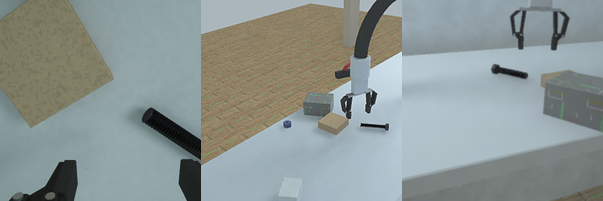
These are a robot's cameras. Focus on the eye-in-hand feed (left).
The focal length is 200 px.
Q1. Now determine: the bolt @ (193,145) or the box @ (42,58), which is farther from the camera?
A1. the bolt

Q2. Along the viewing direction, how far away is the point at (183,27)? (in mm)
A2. 169 millimetres

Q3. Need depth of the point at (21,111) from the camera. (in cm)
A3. 16.3 centimetres

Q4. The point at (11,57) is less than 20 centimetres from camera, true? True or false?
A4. true

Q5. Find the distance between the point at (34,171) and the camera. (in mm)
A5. 209 millimetres

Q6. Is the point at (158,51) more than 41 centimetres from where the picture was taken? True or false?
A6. false

